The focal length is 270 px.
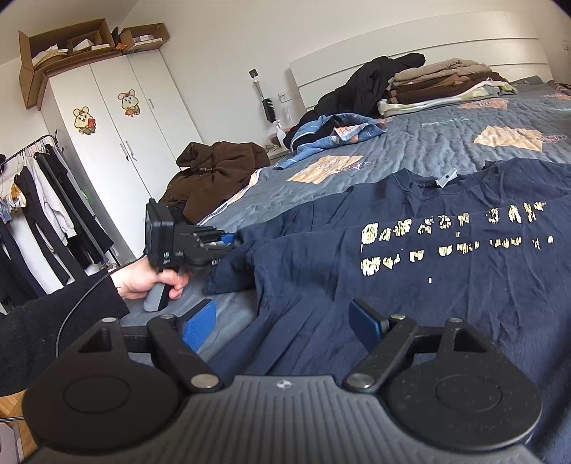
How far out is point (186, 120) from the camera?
2203 millimetres

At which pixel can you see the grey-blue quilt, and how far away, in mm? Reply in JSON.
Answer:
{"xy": [410, 150], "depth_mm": 603}

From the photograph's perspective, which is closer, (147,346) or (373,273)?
(147,346)

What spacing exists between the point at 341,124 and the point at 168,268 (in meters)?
0.935

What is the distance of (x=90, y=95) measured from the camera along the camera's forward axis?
4.630 feet

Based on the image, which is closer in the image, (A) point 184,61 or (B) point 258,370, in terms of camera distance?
(B) point 258,370

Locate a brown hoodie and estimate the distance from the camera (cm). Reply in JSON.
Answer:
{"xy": [213, 171], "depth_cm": 113.6}

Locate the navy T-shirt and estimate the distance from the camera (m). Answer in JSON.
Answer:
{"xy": [410, 257], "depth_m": 0.269}

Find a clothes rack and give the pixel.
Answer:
[39, 199]

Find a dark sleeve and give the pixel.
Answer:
(53, 321)

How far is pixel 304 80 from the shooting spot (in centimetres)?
156.4

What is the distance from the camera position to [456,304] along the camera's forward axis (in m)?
0.196

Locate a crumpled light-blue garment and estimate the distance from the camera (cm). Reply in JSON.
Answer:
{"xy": [333, 138], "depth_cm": 90.7}

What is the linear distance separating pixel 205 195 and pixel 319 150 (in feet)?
1.636

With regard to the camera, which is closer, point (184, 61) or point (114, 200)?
point (114, 200)

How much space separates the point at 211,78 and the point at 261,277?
88.25 inches

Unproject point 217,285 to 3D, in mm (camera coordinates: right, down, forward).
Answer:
(-95, 65, 382)

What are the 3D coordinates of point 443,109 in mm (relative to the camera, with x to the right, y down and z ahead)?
(682, -557, 875)

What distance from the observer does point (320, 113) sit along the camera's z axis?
127.0 centimetres

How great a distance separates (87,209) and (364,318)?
1924mm

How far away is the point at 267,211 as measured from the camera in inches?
23.44

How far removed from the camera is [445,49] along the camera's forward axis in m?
1.018

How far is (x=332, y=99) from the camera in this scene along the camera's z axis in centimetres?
126.3
